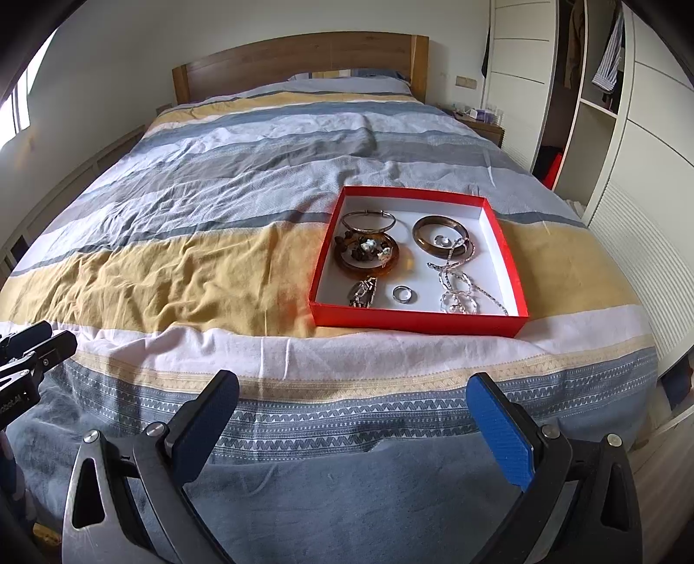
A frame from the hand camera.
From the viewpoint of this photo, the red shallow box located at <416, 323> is 225 millimeters away.
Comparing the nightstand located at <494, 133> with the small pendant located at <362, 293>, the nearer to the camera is the small pendant.
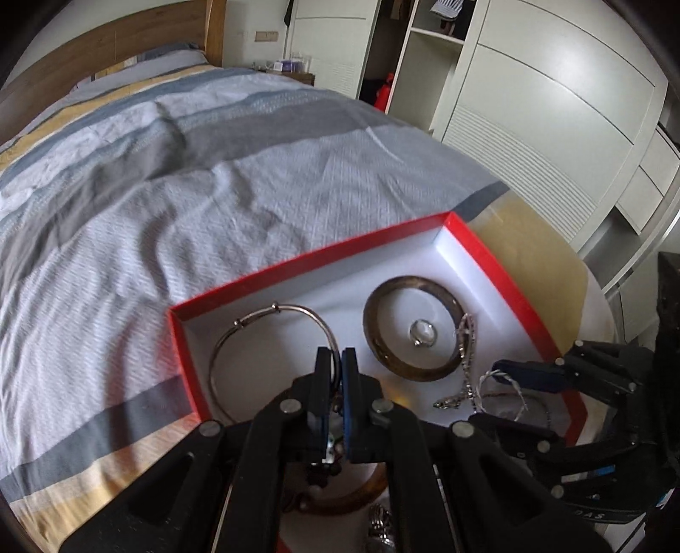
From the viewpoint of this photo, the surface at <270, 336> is 147 millimeters away.
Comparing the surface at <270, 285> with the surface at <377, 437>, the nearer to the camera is the surface at <377, 437>.
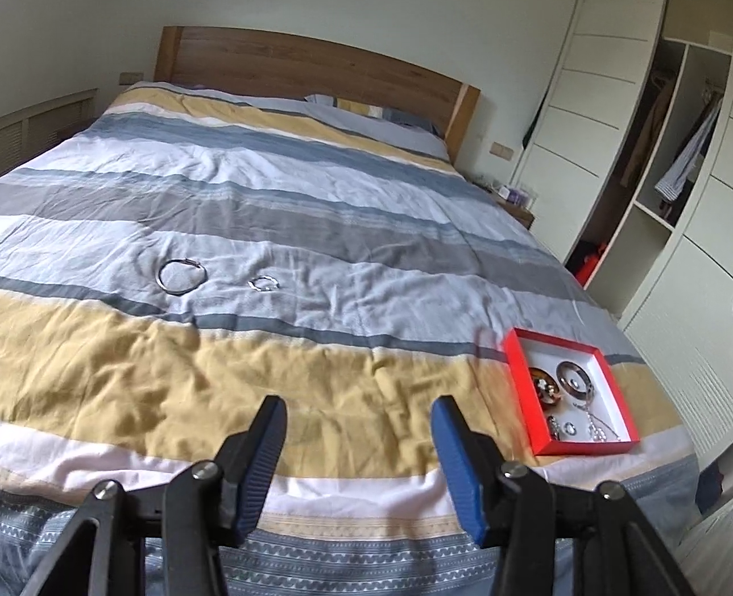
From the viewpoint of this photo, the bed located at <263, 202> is 680 millimeters away.
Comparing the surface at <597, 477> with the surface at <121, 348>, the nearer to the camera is the surface at <121, 348>.
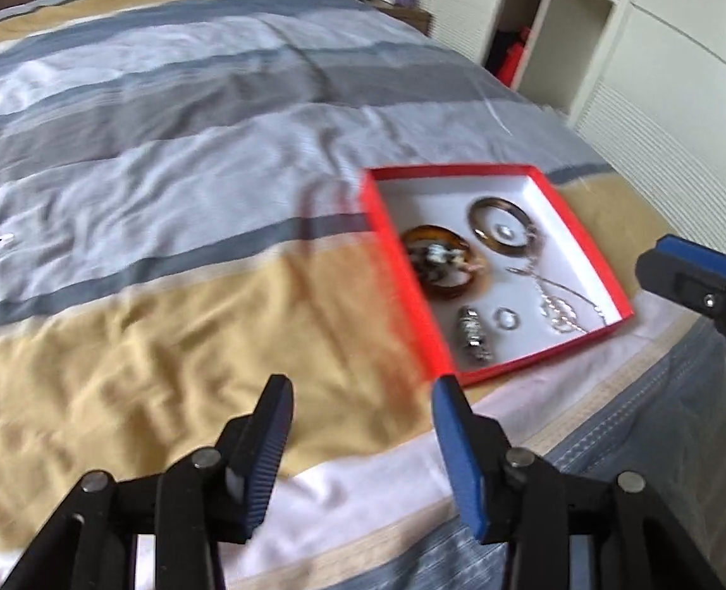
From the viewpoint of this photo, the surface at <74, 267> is 260 millimeters away.
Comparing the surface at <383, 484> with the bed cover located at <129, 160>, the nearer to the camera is the surface at <383, 484>.
